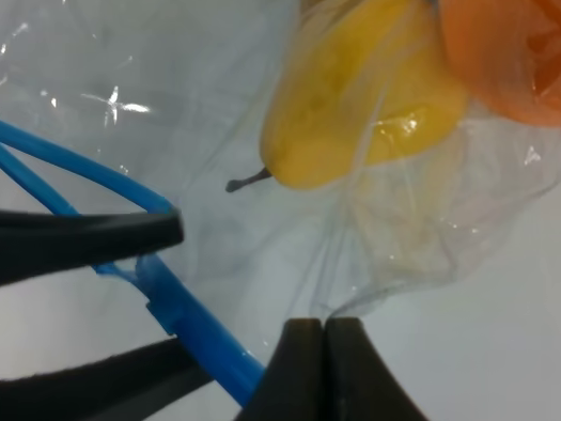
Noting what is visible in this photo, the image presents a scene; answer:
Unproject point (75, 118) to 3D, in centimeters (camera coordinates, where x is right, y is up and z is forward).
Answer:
(-11.0, 5.0, 35.2)

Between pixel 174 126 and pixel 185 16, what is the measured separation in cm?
5.5

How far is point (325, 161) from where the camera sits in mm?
241

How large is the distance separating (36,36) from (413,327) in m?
0.27

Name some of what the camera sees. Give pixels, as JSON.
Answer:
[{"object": "yellow fruit", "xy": [365, 100]}, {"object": "clear bag", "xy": [185, 59]}]

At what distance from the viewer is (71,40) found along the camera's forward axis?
14.27 inches

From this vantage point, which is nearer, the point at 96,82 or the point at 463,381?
the point at 463,381

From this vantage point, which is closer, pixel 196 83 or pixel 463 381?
pixel 463 381

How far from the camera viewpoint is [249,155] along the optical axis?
289 millimetres

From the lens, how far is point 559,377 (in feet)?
0.67

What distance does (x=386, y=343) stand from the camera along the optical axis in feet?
0.80

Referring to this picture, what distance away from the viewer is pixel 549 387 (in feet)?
0.67

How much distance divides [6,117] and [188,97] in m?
0.12

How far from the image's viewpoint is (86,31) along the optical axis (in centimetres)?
35.7

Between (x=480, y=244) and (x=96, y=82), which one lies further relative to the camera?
(x=96, y=82)

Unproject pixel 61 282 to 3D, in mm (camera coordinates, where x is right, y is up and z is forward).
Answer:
(-115, -38, 346)

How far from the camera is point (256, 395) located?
0.294 ft
